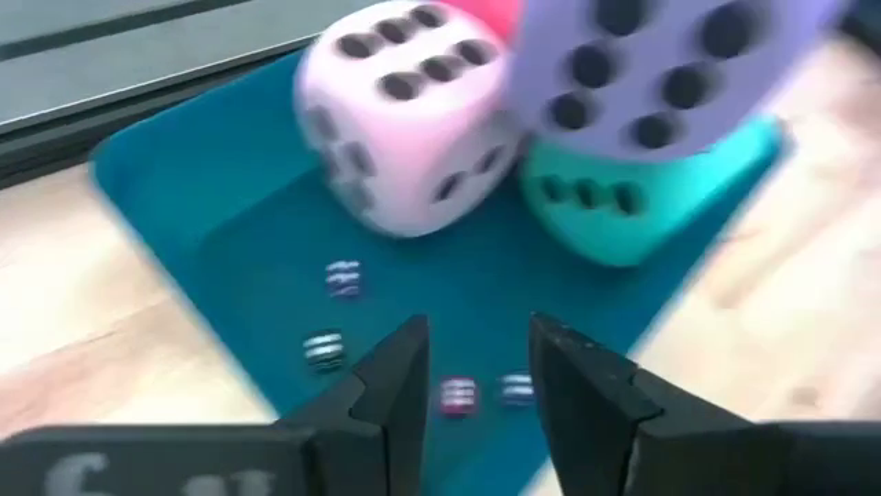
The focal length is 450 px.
**According to the camera on the gripper, do we move up or down to point at the pink die located at x=401, y=131? Reply in plain English. Not visible? Then just say 'N/A'.**
Go up.

